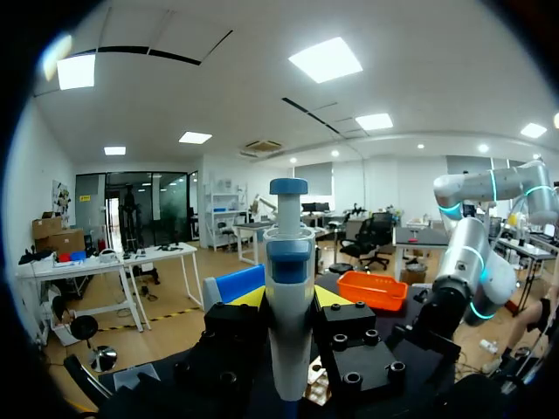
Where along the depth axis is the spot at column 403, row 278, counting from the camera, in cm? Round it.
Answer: 206 cm
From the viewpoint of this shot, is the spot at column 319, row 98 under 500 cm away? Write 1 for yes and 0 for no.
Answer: 1
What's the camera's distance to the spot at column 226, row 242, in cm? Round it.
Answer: 474 cm
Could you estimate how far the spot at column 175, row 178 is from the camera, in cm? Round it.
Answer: 518 cm
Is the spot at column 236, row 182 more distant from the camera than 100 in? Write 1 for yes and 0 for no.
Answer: 1
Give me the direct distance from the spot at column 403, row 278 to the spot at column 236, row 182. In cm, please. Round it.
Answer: 490 cm
